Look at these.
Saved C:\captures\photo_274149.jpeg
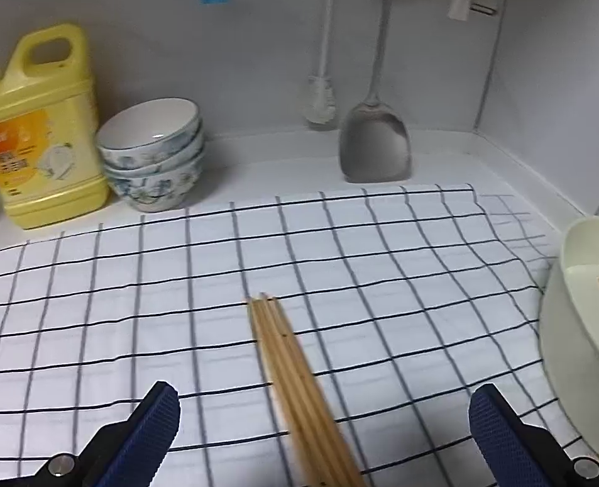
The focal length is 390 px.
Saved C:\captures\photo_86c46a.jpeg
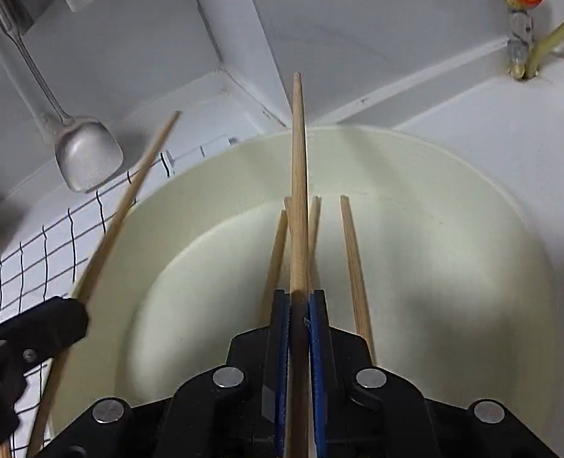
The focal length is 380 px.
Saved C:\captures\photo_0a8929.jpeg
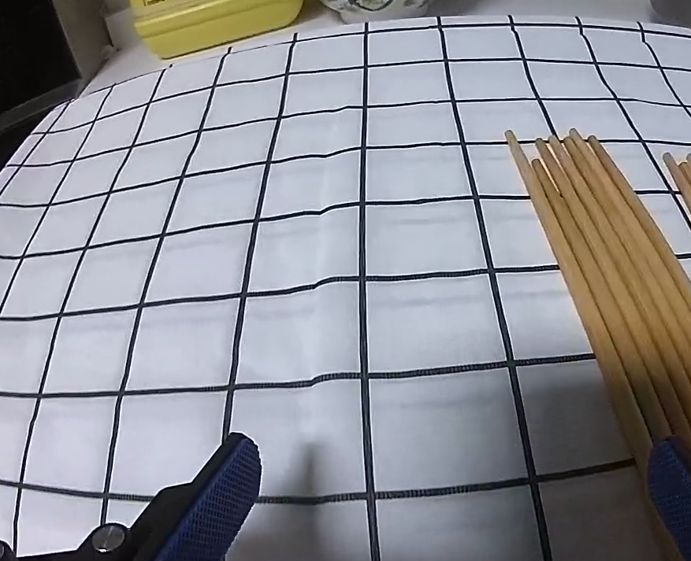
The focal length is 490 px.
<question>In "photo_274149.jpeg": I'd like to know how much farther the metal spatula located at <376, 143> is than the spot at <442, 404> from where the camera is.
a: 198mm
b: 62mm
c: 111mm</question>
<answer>a</answer>
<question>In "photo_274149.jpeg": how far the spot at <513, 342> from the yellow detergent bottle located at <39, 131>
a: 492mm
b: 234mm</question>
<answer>a</answer>
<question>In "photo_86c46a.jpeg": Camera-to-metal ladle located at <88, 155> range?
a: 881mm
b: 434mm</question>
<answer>b</answer>
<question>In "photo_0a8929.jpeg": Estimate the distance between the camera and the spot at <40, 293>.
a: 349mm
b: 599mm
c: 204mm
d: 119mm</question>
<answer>c</answer>
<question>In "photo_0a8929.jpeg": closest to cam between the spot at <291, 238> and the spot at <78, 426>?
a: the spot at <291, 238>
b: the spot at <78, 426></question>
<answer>b</answer>
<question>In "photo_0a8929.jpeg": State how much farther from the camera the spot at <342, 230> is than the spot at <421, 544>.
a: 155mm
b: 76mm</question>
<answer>b</answer>
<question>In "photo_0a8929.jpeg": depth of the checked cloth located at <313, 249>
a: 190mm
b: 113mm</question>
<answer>a</answer>
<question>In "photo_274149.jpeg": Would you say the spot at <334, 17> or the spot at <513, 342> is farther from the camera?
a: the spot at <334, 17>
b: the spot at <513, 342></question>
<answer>a</answer>
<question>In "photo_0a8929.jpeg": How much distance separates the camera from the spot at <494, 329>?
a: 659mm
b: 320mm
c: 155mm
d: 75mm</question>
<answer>c</answer>
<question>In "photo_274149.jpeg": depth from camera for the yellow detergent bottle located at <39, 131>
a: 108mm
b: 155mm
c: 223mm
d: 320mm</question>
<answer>d</answer>
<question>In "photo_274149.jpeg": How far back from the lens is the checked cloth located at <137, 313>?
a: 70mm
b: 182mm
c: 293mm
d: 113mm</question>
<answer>c</answer>
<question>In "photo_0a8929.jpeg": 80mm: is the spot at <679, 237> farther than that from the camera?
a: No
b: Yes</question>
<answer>b</answer>
